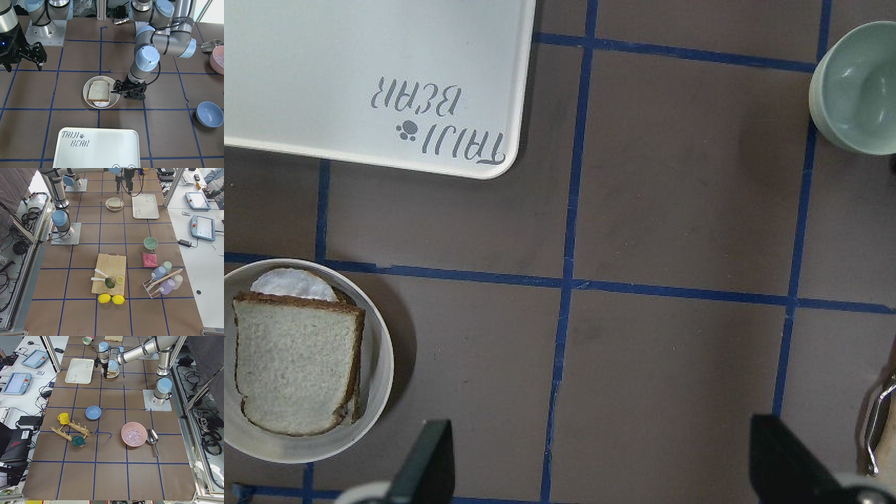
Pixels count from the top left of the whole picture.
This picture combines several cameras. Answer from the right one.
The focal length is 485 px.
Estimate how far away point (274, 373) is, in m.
0.458
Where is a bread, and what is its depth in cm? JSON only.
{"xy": [295, 362], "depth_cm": 45.5}
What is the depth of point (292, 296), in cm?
44.9
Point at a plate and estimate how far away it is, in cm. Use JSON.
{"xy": [383, 368], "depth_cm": 49.0}
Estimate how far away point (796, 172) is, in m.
0.503
